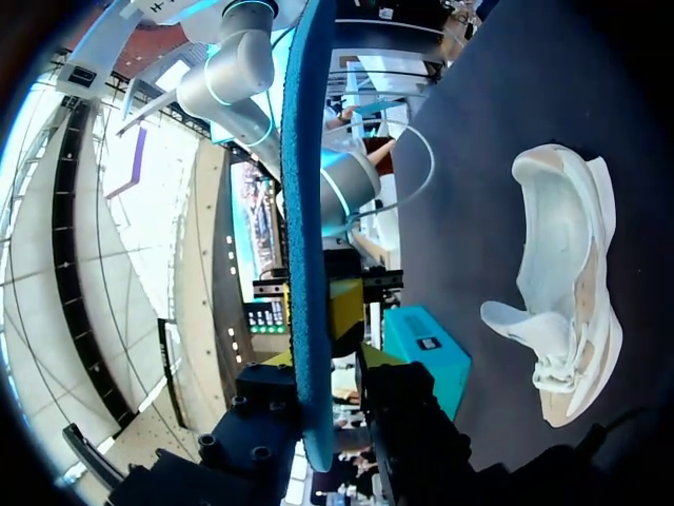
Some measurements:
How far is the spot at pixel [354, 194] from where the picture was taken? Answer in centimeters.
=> That's 34.1 cm.
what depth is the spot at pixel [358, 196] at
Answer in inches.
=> It's roughly 13.6 in from the lens.
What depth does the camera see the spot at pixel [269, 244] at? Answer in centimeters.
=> Depth: 651.7 cm.
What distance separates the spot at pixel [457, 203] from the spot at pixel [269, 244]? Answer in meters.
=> 6.492 m or so.
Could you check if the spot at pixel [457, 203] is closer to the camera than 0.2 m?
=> no
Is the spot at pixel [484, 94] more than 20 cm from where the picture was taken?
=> yes
